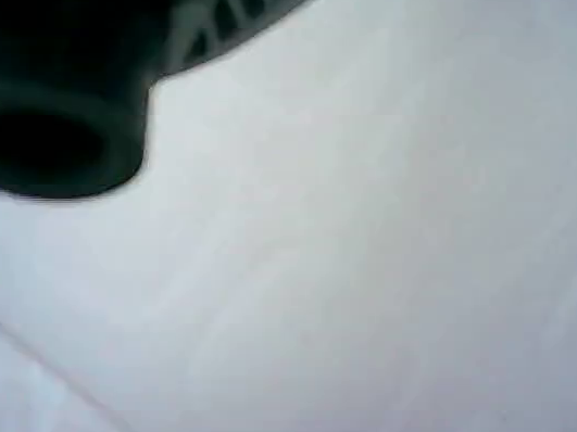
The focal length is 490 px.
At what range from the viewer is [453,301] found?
304 millimetres

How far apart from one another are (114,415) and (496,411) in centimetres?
22.6

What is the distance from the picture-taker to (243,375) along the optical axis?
291mm

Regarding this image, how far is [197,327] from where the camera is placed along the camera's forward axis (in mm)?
289

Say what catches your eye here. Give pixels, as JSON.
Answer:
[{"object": "black hollow sleeve", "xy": [41, 138]}]

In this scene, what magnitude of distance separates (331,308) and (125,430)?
0.14 m

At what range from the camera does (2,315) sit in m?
0.28

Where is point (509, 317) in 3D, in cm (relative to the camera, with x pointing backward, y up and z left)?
(-30.7, -6.2, -13.4)

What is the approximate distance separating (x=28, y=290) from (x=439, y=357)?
24.5 cm

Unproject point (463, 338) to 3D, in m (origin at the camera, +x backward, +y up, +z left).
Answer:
(-0.304, -0.074, -0.106)

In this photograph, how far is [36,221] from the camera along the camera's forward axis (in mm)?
283

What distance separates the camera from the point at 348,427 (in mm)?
295

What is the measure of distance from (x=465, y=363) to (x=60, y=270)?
0.25 meters

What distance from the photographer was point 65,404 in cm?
28.0

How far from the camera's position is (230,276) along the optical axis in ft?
0.96
